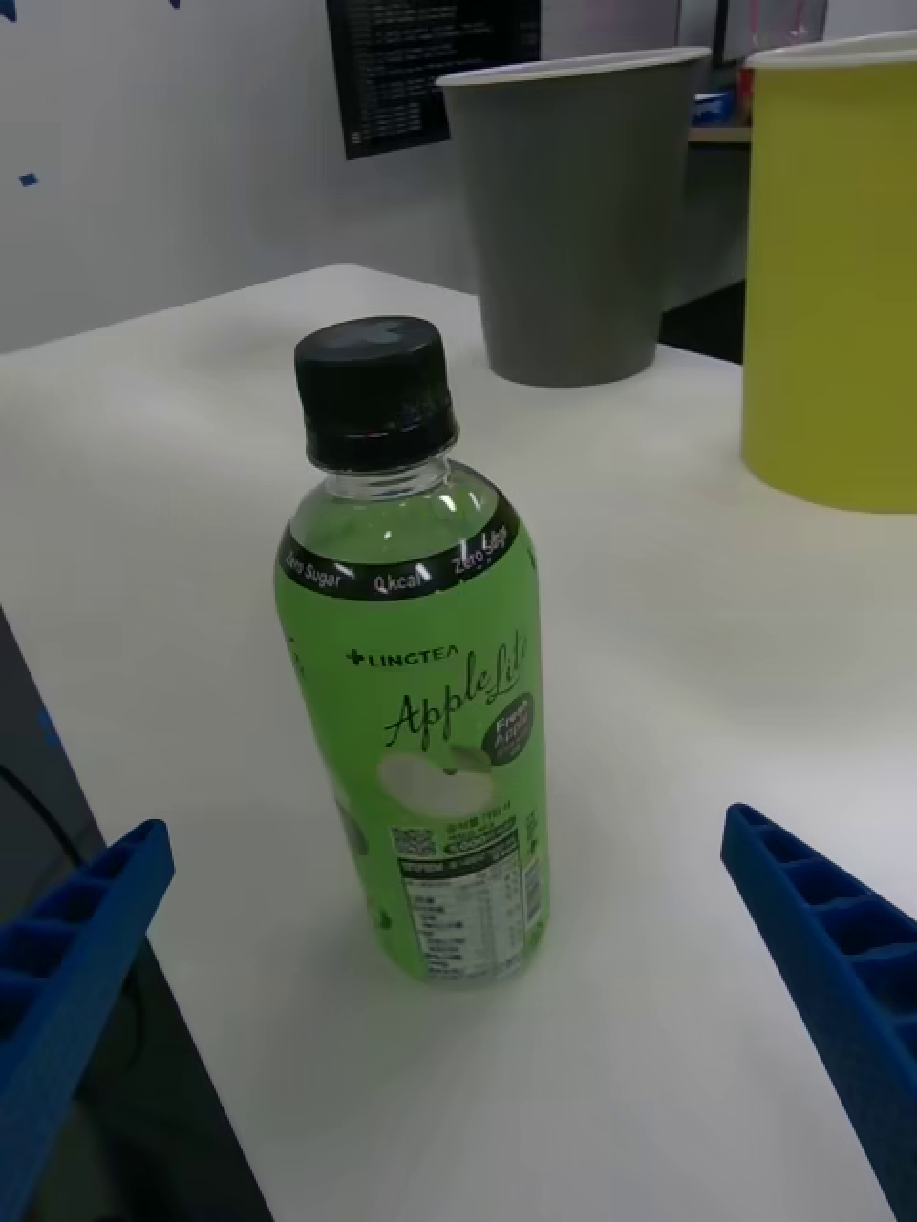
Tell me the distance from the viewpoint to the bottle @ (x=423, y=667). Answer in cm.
About 16.0 cm.
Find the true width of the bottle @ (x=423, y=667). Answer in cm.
About 5.8 cm.
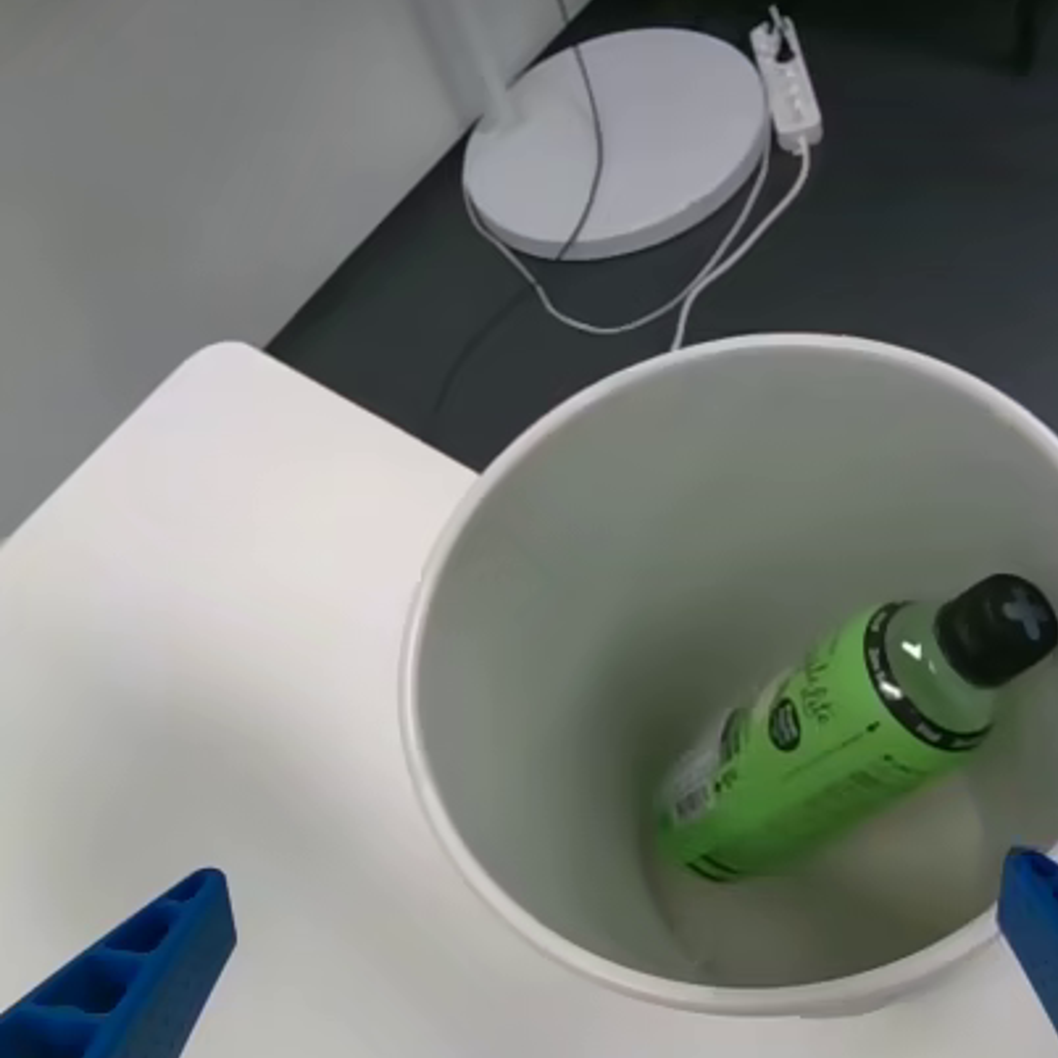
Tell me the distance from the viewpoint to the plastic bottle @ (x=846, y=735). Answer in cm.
About 34.3 cm.
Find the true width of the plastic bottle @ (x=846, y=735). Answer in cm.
About 5.8 cm.
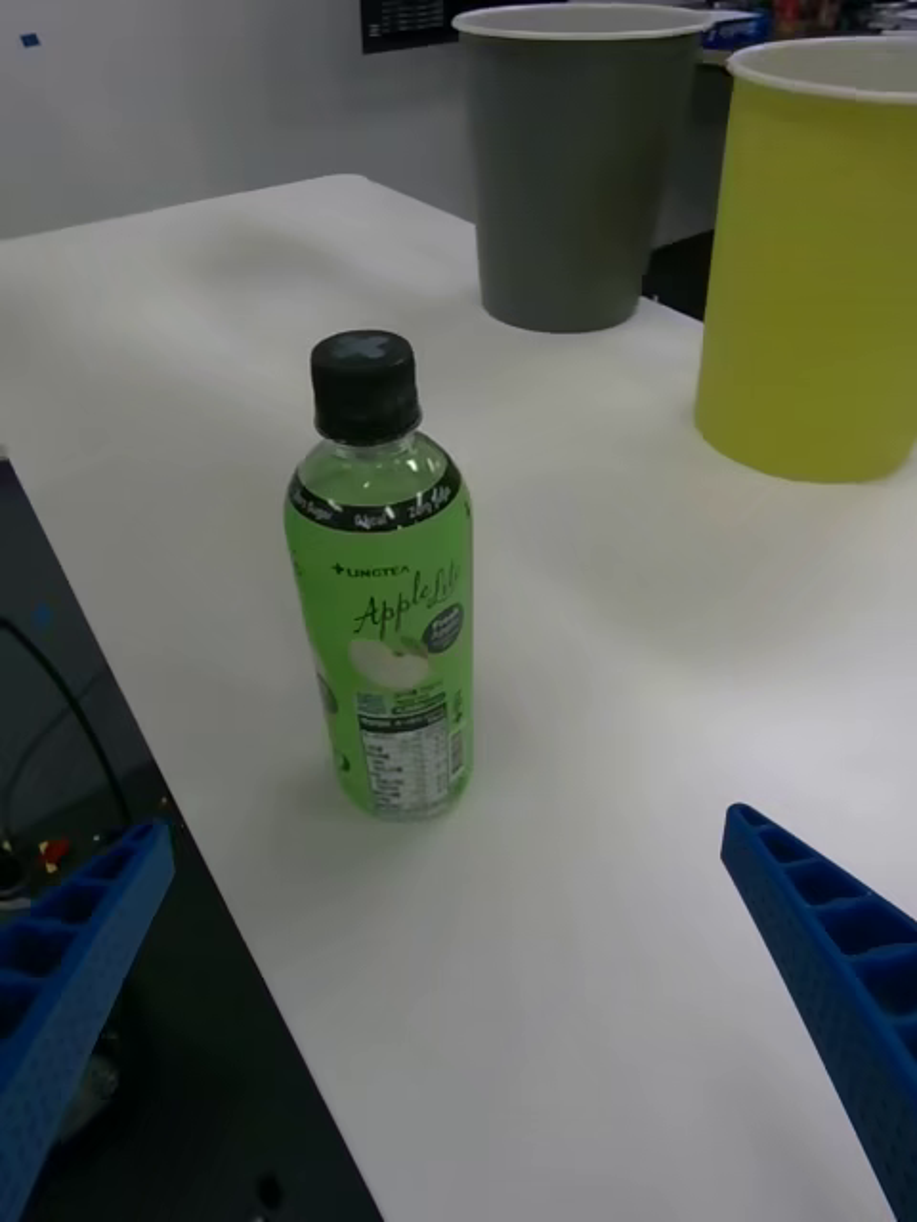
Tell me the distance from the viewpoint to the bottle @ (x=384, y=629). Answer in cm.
About 24.7 cm.
